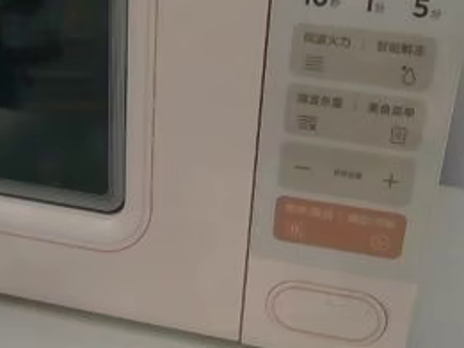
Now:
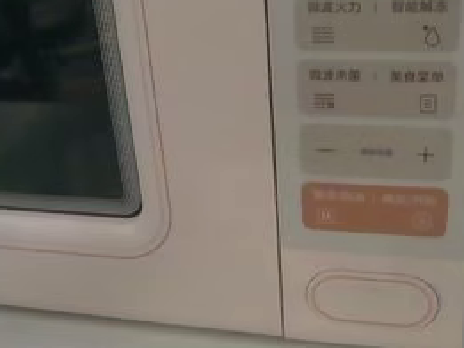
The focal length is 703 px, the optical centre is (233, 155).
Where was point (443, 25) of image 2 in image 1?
[419, 67]
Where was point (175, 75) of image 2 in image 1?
[175, 84]
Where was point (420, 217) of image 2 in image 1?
[379, 238]
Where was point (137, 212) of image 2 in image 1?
[119, 208]
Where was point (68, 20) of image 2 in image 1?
[84, 22]
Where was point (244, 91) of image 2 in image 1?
[236, 106]
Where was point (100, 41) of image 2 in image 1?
[111, 45]
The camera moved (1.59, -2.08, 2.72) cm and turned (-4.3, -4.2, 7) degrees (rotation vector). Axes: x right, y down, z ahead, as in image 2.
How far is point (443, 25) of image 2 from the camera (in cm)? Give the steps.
In image 1: (419, 67)
Lens distortion: small
Without the rotation = (419, 67) rotated by (4.3, 4.2, -7) degrees = (462, -16)
Parallax in y = -16 - 25 = -41 px
Pixels from centre = -16 - 155 = -171 px
Depth = (focal length × move down - pixels from centre × move ahead) / parallax = (703 × (-2.08) - (-171) × 2.72) / (-41) = (-1462.24 - (-465.12)) / (-41) = -997.12 / (-41) = 24.3 cm
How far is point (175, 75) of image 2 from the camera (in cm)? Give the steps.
In image 1: (175, 84)
Lens distortion: small
Without the rotation = (175, 84) rotated by (4.3, 4.2, -7) degrees = (215, 35)
Parallax in x = 215 - 175 = 40 px
Pixels from centre = 215 - 233 = -18 px
Depth = (focal length × move right - pixels from centre × move ahead) / parallax = (703 × 1.59 - (-18) × 2.72) / 40 = (1117.77 - (-48.96)) / 40 = 1166.73 / 40 = 29.2 cm
